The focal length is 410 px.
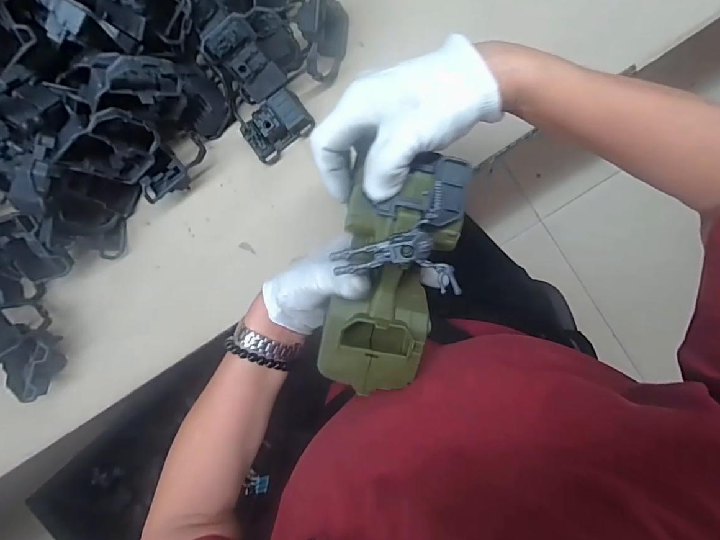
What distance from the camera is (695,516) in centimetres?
16.5

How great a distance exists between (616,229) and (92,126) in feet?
3.485

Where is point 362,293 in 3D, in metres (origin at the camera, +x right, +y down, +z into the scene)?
(0.003, 0.016, 0.284)

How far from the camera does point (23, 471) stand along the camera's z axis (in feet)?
4.476

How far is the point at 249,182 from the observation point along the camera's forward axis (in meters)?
0.443

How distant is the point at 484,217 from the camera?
3.533ft

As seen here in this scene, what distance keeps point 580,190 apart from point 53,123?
1.075 m

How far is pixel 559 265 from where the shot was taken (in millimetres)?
1034

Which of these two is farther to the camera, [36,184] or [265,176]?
[265,176]

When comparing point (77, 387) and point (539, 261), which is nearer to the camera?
point (77, 387)

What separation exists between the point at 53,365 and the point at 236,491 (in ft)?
0.806

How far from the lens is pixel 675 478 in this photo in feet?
0.581

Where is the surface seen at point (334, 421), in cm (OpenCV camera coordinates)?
(-1.9, 12.5, 34.2)

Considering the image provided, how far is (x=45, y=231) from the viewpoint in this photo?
40.9 centimetres

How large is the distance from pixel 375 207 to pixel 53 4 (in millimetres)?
292

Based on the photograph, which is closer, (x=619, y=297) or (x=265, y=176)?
(x=265, y=176)

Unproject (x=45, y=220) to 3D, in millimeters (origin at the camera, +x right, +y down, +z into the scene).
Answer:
(-285, -45, 404)

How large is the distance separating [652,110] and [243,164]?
1.203 ft

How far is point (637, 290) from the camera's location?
94.4cm

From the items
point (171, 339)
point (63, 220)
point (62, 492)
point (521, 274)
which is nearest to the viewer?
point (63, 220)

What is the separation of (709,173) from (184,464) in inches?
18.30

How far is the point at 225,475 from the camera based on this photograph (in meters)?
0.364

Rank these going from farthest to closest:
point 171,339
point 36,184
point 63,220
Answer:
point 171,339 > point 63,220 > point 36,184
